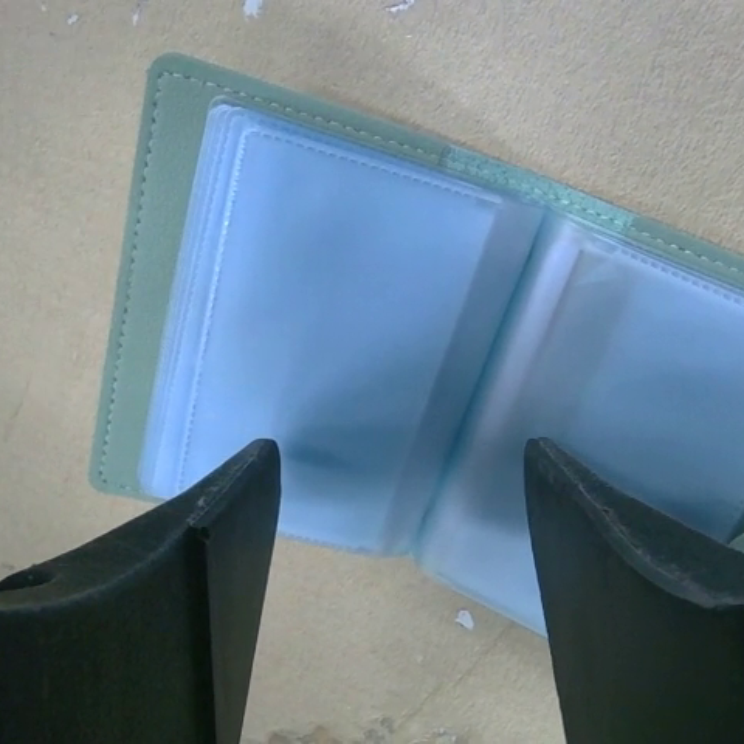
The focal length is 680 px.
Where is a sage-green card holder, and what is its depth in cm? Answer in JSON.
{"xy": [397, 309], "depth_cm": 14.4}
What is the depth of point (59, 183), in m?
0.187
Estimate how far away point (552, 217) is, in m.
0.140
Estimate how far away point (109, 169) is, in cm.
18.0
